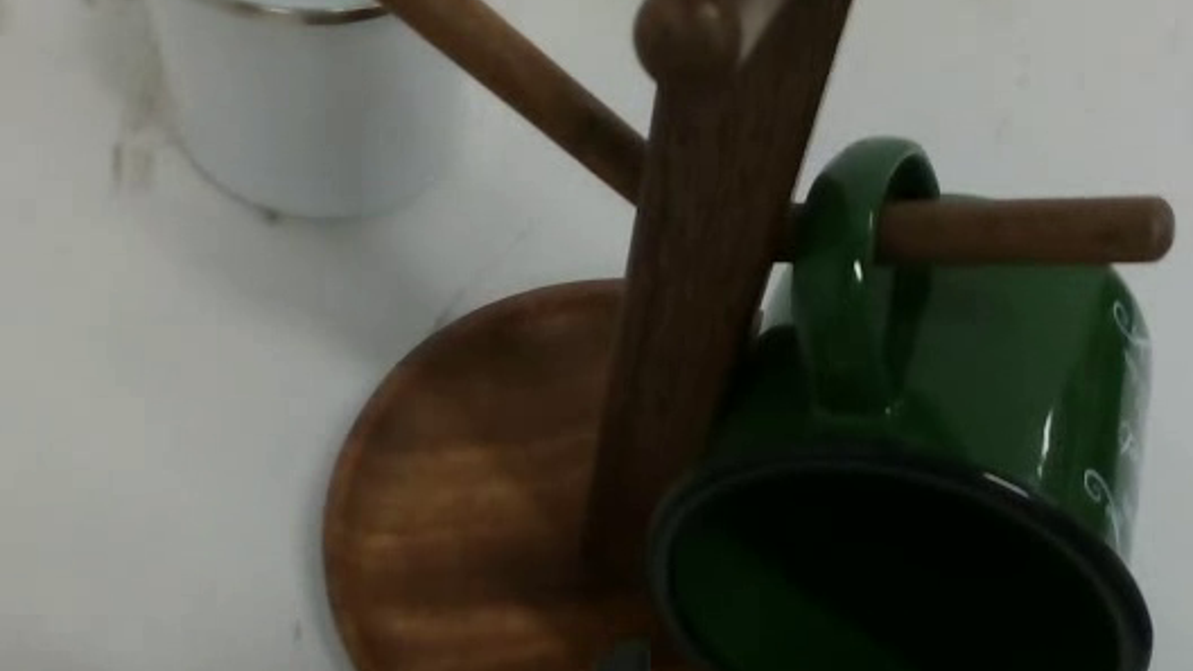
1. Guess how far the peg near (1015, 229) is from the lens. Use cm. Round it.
20 centimeters
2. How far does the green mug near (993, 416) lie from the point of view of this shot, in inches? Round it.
9 inches
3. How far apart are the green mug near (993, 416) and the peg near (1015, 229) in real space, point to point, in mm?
32 millimeters
